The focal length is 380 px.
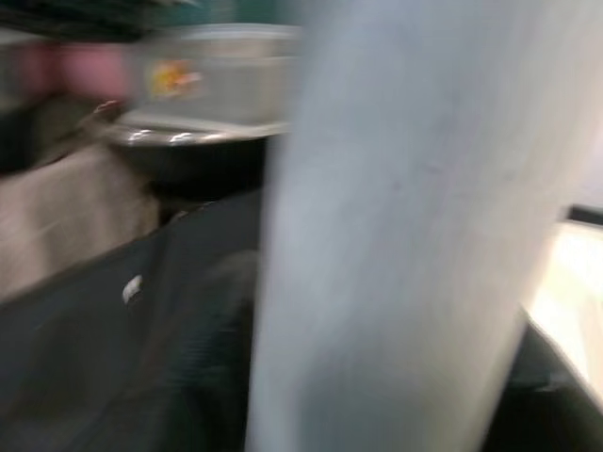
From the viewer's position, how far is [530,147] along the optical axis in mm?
54

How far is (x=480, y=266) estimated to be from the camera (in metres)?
0.058

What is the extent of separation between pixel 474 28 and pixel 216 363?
0.201 feet

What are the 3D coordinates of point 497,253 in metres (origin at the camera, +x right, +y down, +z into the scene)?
(0.030, 0.005, 0.058)

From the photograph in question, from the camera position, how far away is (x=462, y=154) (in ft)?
0.179

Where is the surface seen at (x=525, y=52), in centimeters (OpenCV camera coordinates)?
(3.0, -2.3, 5.1)

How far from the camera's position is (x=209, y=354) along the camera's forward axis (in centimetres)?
6.0

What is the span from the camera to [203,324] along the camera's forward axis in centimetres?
6.4

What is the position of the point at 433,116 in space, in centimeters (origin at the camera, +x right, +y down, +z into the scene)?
(1.9, -1.5, 5.4)

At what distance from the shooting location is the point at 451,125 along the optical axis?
2.13 inches

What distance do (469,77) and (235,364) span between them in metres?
0.056

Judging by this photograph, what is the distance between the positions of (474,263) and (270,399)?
1.50 inches

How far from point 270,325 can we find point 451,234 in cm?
3.1

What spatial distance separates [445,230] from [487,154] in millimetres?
12

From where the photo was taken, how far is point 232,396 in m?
0.062

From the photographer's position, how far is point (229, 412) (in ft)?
0.203

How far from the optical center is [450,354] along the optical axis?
59 mm
